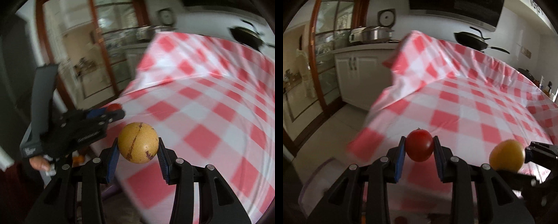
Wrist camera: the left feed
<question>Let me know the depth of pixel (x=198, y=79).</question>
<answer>It's 12.8 inches away.</answer>
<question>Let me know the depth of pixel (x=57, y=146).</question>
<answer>It's 3.2 inches away.</answer>
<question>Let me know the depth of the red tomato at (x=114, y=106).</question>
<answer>It's 7.7 inches away.</answer>
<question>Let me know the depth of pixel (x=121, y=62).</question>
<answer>It's 56.9 inches away.</answer>
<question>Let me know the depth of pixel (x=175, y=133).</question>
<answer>It's 7.0 inches away.</answer>
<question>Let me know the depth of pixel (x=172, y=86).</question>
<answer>It's 12.2 inches away.</answer>
